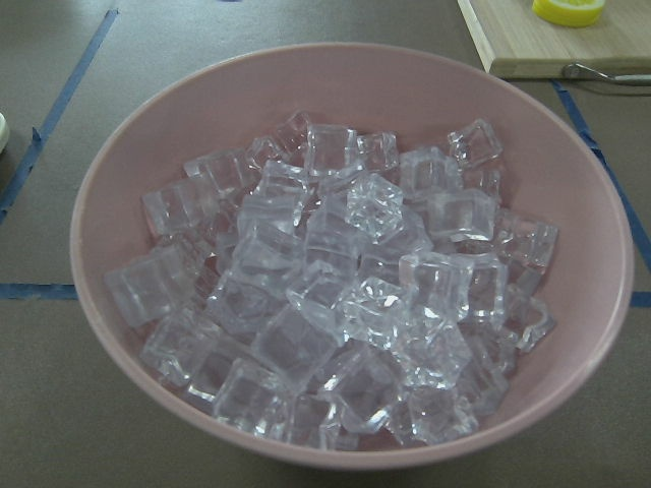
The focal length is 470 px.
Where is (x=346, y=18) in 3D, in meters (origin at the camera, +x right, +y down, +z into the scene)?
(0.020, -0.219, 0.454)

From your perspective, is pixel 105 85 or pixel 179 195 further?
pixel 105 85

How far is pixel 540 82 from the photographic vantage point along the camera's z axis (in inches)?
15.56

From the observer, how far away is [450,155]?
248 millimetres

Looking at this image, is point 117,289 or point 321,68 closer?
point 117,289

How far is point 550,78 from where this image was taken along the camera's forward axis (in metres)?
0.400

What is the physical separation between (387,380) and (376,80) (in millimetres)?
157

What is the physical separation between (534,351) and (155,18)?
44.2 centimetres

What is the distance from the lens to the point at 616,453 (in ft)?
0.704

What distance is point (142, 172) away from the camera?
0.213 m

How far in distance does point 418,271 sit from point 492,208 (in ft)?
0.203

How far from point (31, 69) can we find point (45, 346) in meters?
0.272

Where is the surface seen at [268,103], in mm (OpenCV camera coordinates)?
(-31, -77, 252)

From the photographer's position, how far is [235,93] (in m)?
0.241

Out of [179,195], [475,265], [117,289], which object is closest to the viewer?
[117,289]

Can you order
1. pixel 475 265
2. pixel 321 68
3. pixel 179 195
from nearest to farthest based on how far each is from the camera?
pixel 475 265
pixel 179 195
pixel 321 68

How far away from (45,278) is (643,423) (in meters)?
0.319

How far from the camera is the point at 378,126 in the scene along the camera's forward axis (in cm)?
26.3

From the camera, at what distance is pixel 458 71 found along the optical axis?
0.232 meters

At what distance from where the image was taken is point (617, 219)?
7.17 inches

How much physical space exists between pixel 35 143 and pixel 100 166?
19.6 cm

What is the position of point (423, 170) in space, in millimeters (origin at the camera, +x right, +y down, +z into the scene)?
(50, -39, 244)

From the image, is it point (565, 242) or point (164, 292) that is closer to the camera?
point (164, 292)
